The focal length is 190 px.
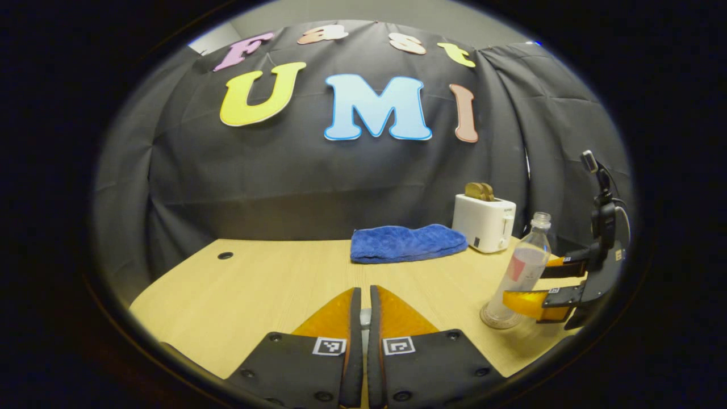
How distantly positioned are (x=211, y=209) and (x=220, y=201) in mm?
63

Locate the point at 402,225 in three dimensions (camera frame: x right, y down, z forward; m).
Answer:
(0.145, 0.062, 0.638)

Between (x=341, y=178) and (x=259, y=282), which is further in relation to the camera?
(x=341, y=178)

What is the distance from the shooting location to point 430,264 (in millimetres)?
431

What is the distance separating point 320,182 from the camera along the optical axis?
0.567 m

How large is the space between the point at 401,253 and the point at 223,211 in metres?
0.645

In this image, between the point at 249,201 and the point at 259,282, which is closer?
the point at 259,282

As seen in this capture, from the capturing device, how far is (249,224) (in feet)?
1.868

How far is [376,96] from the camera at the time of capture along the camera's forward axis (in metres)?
0.526

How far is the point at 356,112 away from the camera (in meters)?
0.536

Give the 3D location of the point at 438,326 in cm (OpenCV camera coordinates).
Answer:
(11.9, 21.0, 21.1)

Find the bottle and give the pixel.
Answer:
(522, 272)

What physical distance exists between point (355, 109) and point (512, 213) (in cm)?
62.7

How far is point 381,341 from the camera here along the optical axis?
0.212 ft

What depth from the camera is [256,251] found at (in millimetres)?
511

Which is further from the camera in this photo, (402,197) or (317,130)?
(402,197)

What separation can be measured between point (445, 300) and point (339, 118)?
64.2 centimetres

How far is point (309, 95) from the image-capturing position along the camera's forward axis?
50.3 centimetres
